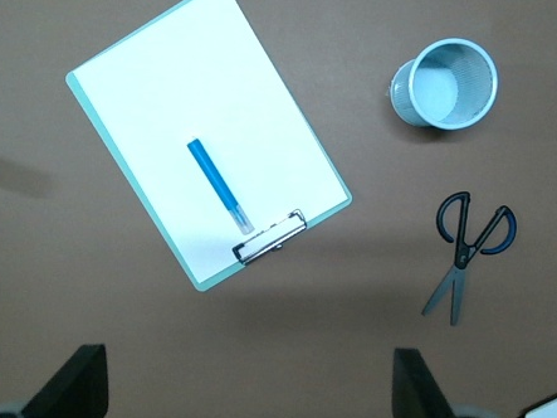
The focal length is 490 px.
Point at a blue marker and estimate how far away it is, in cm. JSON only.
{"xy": [196, 146], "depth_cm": 57.4}
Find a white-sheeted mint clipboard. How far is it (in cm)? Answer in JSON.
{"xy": [193, 74], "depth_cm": 57.9}
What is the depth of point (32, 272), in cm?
59.9
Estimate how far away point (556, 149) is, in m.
0.58
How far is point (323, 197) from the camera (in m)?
0.59
